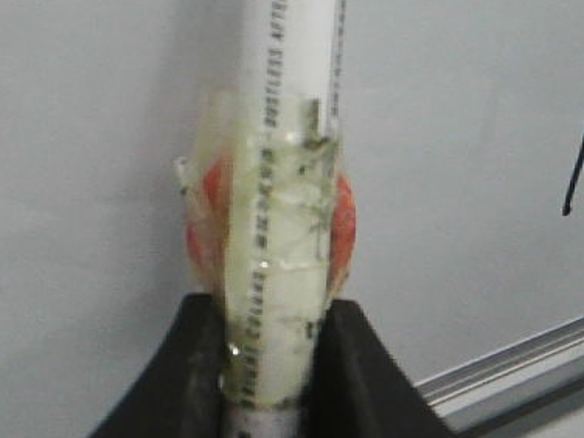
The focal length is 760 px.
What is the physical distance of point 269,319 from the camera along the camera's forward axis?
0.119 meters

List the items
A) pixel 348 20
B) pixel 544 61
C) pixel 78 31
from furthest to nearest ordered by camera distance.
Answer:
pixel 544 61 → pixel 348 20 → pixel 78 31

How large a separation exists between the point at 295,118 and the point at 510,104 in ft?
0.252

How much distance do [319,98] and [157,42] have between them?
0.033m

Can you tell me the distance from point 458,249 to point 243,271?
8.6 cm

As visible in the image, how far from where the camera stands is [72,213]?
139 mm

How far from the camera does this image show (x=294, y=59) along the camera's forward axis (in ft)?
0.369

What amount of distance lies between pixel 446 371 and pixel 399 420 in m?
0.134

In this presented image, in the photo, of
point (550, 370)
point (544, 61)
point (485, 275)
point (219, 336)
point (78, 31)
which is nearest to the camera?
point (219, 336)

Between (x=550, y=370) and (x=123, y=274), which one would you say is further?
(x=550, y=370)

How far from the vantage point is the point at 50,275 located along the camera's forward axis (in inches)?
5.67

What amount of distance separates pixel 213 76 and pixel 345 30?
2.8 centimetres

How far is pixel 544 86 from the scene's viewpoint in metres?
0.175

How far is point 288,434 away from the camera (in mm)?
123

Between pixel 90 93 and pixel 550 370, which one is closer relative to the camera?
pixel 90 93

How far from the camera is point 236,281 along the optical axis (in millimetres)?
120

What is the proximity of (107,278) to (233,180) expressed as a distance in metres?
0.043

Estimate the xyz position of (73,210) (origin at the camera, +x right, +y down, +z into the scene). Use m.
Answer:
(-0.040, -0.002, 0.139)

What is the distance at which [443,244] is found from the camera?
0.614 feet

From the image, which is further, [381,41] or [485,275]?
[485,275]

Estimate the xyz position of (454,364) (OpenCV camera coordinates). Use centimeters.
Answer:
(4.3, 3.9, 21.3)

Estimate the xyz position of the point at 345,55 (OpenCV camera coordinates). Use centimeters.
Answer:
(1.0, -3.2, 14.7)

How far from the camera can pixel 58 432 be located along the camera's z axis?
16.4cm
